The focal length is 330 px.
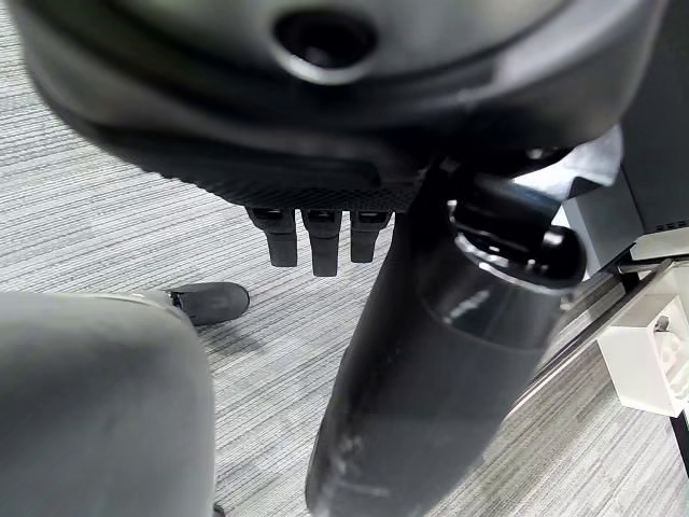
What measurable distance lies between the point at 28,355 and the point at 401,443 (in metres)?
0.137

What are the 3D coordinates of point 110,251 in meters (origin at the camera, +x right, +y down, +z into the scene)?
(-0.387, -0.034, 0.512)

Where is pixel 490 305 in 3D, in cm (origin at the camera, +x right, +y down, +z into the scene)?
(2.2, 0.5, 5.5)

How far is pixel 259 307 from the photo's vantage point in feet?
1.932

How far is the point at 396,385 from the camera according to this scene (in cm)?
6.7

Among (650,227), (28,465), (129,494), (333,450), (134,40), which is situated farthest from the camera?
(650,227)

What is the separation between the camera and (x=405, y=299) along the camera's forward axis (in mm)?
62

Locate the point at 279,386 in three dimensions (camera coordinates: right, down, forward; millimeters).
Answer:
(-142, 203, 589)

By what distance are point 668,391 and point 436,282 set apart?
3.585 feet

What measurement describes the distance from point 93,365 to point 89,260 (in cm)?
47.6

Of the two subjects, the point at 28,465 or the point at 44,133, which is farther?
the point at 44,133

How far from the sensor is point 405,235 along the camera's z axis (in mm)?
65

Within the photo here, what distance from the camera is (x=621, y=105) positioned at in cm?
4.6

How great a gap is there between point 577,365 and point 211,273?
3.079 ft

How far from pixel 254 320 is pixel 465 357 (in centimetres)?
56.6

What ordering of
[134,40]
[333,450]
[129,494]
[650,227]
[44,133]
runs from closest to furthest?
[134,40] → [333,450] → [129,494] → [44,133] → [650,227]

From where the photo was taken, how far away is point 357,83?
0.153 ft

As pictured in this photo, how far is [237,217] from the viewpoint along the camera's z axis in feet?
1.940

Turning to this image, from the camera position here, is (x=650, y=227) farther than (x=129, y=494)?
Yes

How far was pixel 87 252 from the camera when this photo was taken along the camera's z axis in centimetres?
50.1

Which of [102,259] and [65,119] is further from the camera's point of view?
[102,259]

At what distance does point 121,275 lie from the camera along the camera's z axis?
51.5cm
